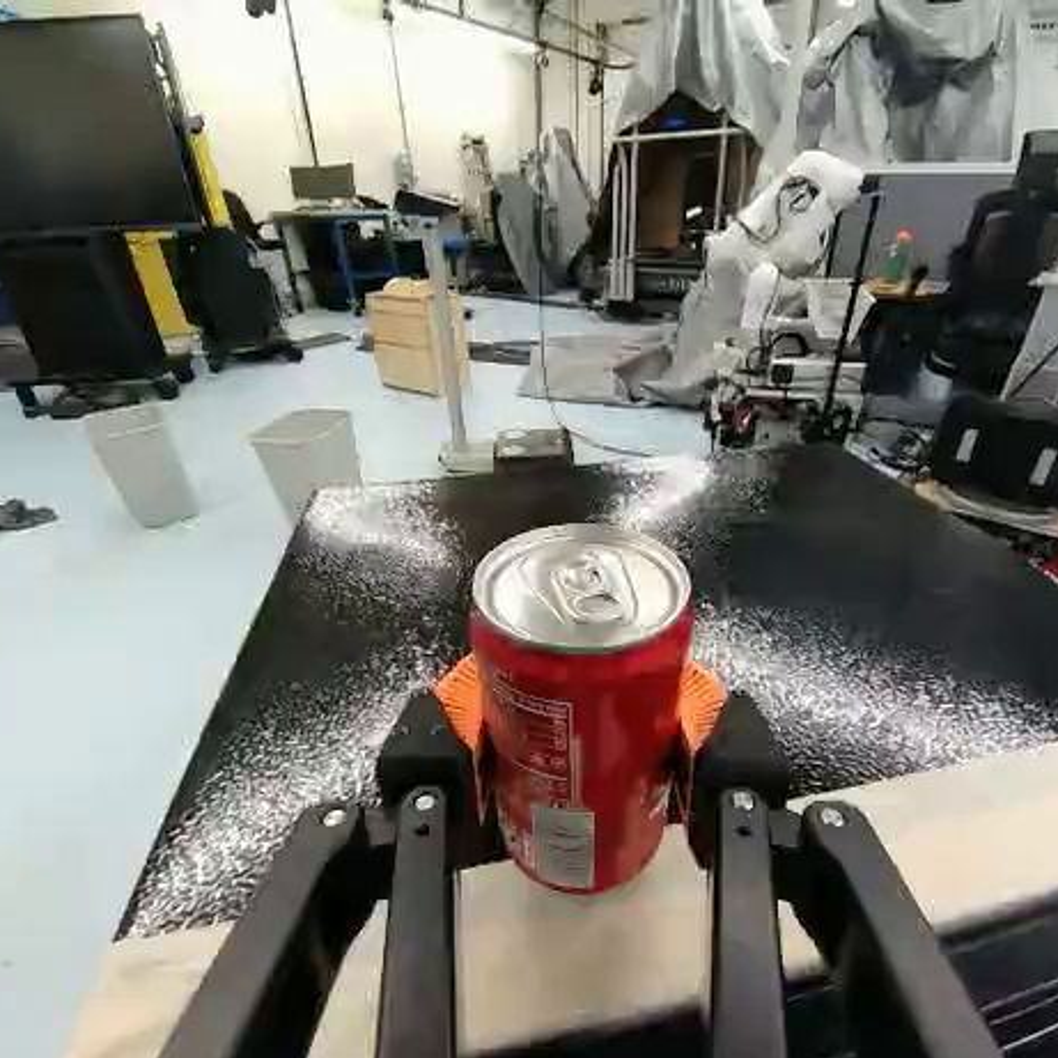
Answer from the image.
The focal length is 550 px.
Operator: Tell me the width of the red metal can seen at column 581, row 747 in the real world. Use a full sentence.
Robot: A grasp on the red metal can seen at column 581, row 747 requires a jaw opening of about 4.8 centimetres.
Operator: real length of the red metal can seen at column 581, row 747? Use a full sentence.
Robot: The object referred to as the red metal can seen at column 581, row 747 is roughly 11.3 centimetres long.
